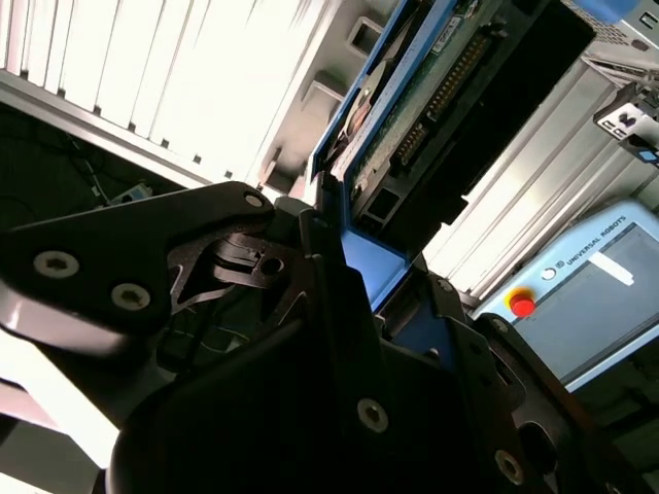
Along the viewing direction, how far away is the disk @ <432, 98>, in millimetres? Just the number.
118

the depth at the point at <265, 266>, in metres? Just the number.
0.112

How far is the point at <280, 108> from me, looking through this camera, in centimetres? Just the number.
44.7

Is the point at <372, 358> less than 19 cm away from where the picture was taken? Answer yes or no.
Yes

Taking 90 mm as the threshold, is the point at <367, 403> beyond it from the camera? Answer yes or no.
No

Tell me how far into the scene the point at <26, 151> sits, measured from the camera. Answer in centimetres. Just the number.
134.9

